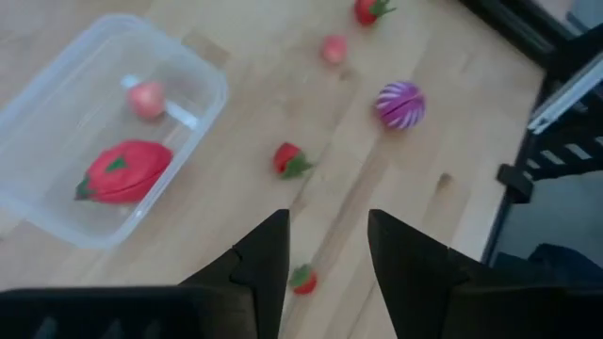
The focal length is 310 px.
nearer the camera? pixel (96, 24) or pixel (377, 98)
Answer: pixel (96, 24)
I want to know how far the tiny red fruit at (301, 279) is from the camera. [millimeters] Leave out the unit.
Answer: 289
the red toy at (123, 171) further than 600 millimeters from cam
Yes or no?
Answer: no
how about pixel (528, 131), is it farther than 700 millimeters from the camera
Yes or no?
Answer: no
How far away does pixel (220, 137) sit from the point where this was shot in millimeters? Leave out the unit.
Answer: 309
